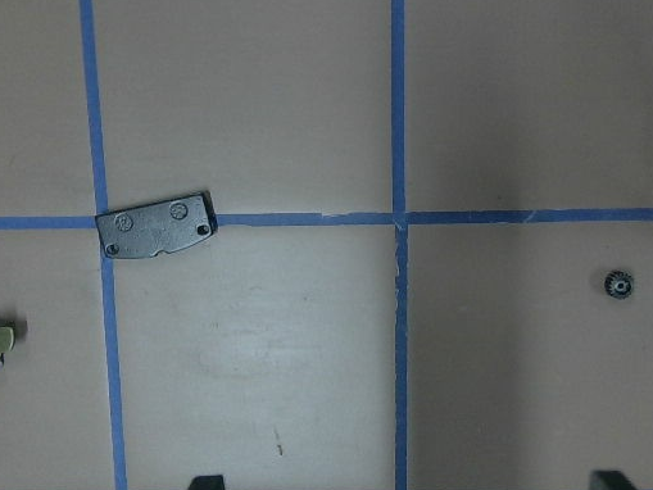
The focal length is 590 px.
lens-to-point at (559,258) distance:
18.5 inches
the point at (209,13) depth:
18.4 inches
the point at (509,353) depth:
18.9 inches
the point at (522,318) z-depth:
18.7 inches
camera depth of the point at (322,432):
19.6 inches
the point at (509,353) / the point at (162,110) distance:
13.4 inches
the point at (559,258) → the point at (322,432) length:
9.6 inches
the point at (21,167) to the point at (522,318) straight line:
16.6 inches
